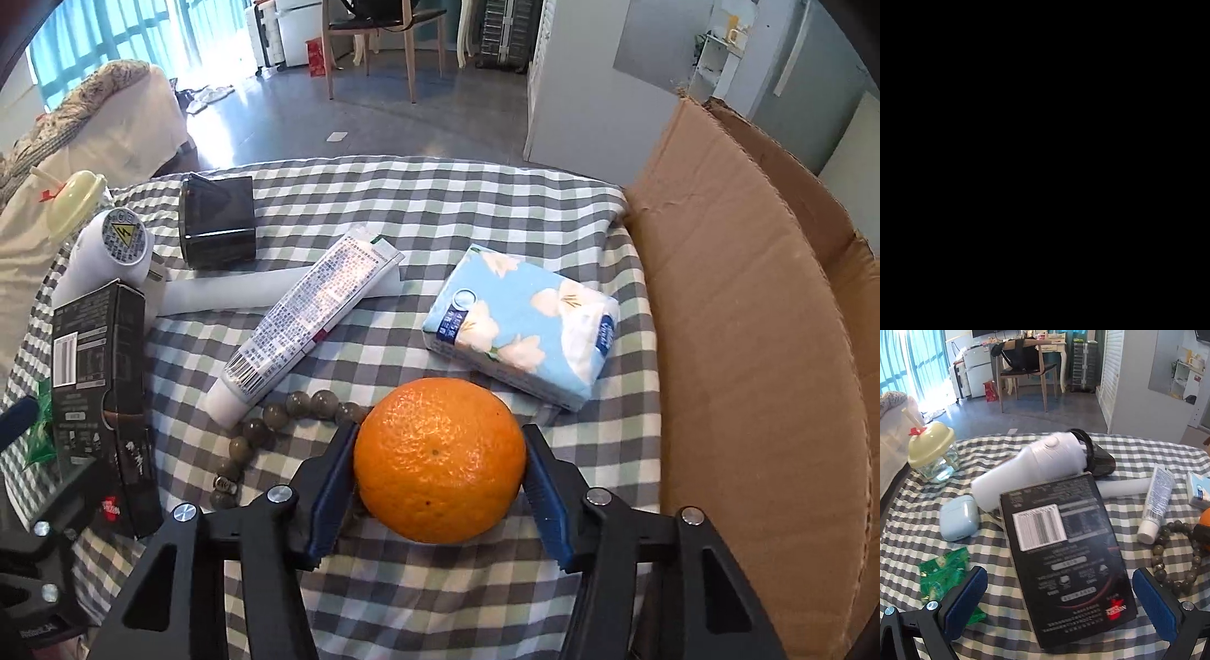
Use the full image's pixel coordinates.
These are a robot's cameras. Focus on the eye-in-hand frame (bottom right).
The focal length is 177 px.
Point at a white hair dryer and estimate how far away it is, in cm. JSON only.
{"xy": [1035, 465], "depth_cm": 13.0}
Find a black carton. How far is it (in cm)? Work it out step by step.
Pixel: (1066, 551)
Edges: (1016, 573), (1117, 543)
Size in the image = sqrt((1117 - 1016)^2 + (573 - 543)^2) = 105 px
Physical size ≈ 7.4 cm
Depth = focal length * physical size / size in the image = 177 * 7.4 / 105 = 12.5 cm
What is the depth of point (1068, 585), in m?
0.112
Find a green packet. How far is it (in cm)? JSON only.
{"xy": [943, 574], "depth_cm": 13.8}
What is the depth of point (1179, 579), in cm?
14.1
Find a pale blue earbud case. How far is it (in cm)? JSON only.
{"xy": [958, 518], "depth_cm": 16.1}
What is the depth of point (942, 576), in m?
0.136
